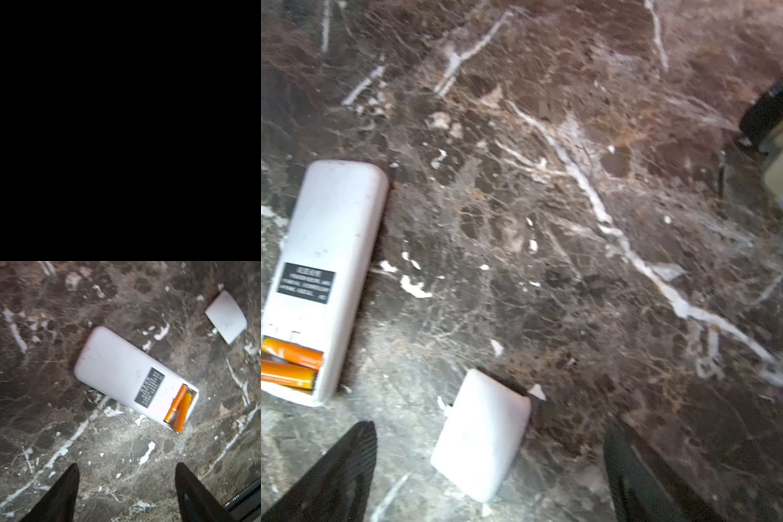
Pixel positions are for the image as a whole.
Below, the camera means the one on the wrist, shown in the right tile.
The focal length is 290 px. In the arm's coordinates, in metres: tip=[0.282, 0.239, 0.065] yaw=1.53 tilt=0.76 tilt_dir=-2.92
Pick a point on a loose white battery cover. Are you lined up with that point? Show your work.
Loose white battery cover: pixel (480, 451)
Where the gripper would land if lowered straight down: (509, 410)
Gap right in the picture ≈ -0.013 m
Gap up in the picture ≈ -0.018 m
Picture right, in the arm's axes = (cos(yaw), sin(yaw)) = (cos(1.53), sin(1.53)) = (0.041, 0.999)
Picture up, in the arm's axes = (-sin(yaw), cos(yaw)) = (-0.999, 0.041)
Move = gap right × picture right + gap up × picture up = -0.013 × (0.041, 0.999) + (-0.018) × (-0.999, 0.041) = (0.017, -0.014) m
Goal = tip + move = (0.282, 0.239) + (0.017, -0.014) = (0.299, 0.225) m
Distance to move = √(0.017² + (-0.014)²) = 0.022 m
Lined up (within 0.02 m)? 0.022 ≥ 0.02, so no
